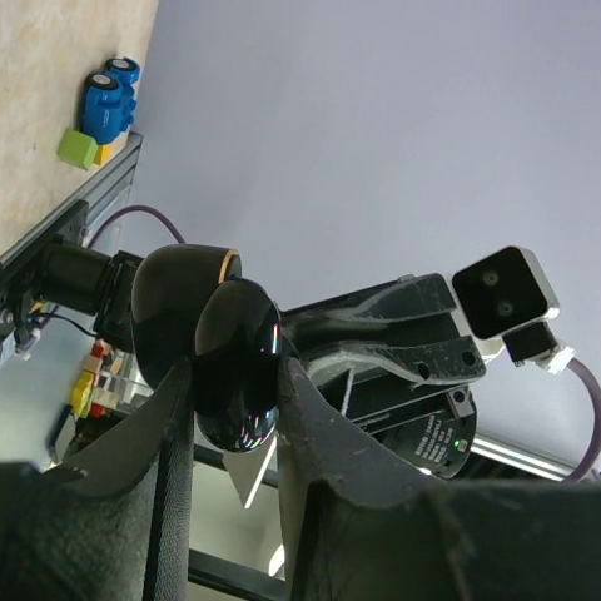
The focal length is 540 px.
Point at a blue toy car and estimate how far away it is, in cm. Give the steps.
Pixel: (109, 103)
Edges: (84, 97), (135, 104)
Size in the image = sqrt((135 - 84)^2 + (104 - 97)^2) = 51 px
Physical size: about 4.9 cm
Depth = focal length * physical size / size in the image = 540 * 4.9 / 51 = 51.9 cm
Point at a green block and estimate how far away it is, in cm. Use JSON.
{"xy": [75, 150], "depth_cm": 48.5}
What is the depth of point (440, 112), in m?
0.688
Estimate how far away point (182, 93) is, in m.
0.727
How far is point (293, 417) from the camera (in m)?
0.102
